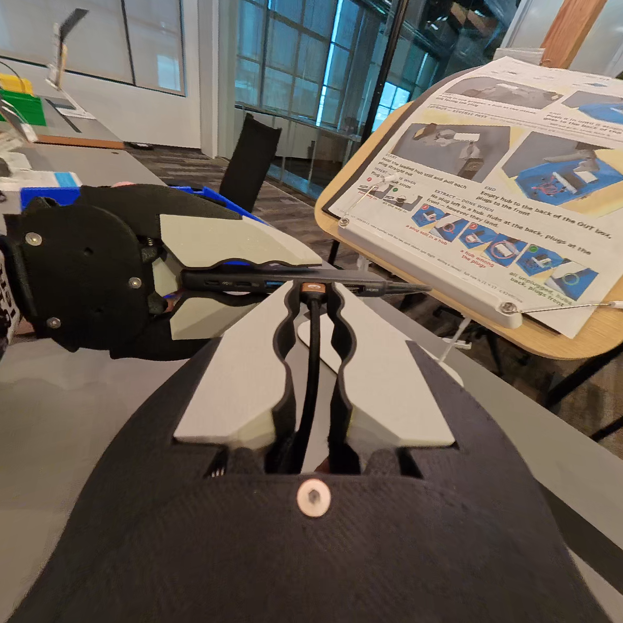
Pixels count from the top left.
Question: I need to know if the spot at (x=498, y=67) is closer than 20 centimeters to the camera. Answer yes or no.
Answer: No

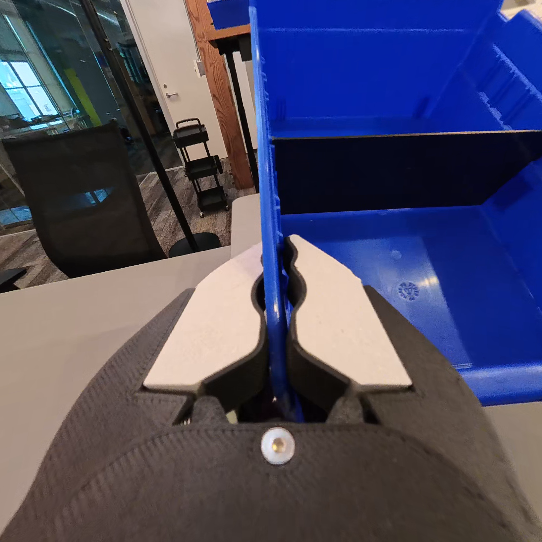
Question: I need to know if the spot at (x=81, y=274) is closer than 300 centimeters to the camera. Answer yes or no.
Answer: Yes

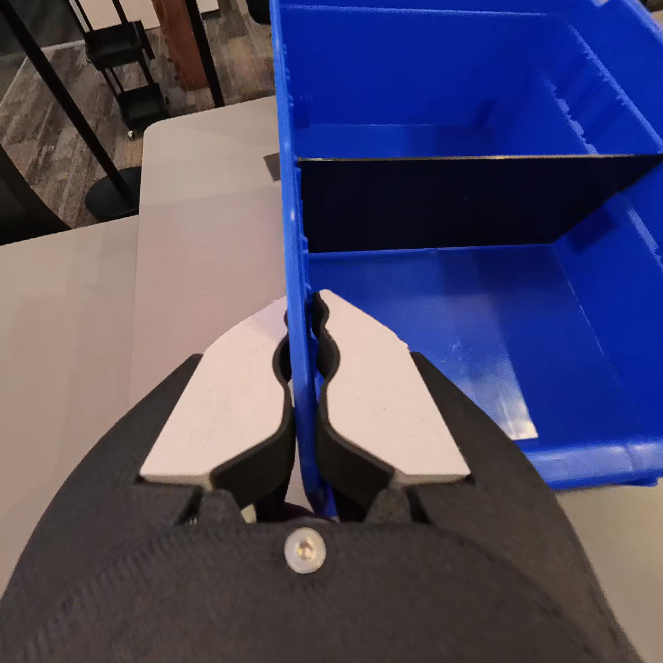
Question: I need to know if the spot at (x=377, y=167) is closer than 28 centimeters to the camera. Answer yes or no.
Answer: Yes

